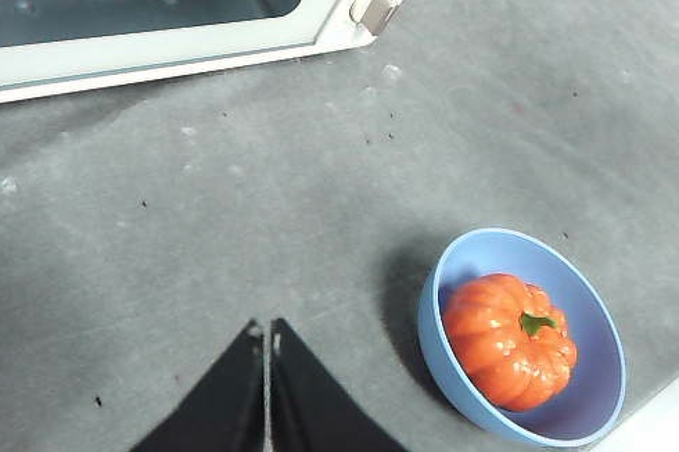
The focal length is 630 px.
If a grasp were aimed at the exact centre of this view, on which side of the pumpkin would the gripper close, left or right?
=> left
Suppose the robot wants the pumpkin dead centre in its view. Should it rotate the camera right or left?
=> right
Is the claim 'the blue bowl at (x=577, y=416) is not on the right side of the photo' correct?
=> no
